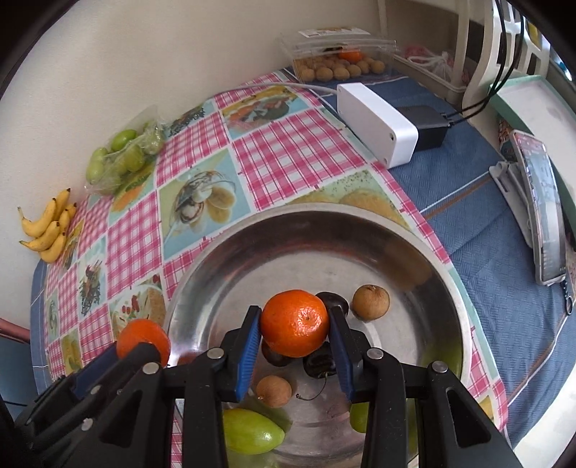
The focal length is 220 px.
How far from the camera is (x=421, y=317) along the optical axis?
0.464ft

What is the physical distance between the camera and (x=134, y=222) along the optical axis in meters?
0.26

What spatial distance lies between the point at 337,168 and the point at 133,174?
0.35m

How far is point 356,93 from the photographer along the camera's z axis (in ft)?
0.61

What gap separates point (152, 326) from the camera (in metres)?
0.12

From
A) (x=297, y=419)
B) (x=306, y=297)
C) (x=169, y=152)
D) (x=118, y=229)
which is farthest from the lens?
(x=169, y=152)

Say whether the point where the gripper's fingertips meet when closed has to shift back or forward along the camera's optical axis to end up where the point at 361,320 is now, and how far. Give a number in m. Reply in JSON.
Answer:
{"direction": "forward", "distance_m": 0.029}

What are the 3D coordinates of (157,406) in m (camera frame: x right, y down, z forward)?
(-0.045, 0.051, 0.050)

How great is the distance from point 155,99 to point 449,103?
0.54m

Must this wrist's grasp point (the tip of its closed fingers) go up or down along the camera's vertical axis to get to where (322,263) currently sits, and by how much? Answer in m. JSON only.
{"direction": "up", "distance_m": 0.028}

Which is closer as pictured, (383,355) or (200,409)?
(200,409)

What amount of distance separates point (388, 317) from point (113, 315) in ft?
1.03

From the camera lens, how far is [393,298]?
156 millimetres

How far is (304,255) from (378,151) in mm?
133

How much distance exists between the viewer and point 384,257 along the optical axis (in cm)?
15.7

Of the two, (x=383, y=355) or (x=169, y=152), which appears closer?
(x=383, y=355)

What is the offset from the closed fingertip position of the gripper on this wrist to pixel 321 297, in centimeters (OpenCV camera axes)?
(1.9, -0.6, 2.3)

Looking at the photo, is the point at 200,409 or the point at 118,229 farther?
the point at 118,229

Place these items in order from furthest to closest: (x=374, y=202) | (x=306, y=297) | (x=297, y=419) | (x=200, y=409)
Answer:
(x=374, y=202)
(x=297, y=419)
(x=306, y=297)
(x=200, y=409)

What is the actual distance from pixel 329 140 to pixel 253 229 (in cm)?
14.3

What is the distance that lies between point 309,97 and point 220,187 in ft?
0.62

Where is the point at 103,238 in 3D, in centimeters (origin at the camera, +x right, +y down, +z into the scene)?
(-31.1, -2.4, 26.6)

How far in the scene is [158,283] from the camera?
0.688 ft

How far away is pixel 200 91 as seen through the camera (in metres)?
0.32

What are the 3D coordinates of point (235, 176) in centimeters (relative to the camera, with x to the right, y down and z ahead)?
(-6.5, -8.8, 23.5)

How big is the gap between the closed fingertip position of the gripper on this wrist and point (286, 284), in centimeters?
5.2

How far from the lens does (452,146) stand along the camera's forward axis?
0.19 meters
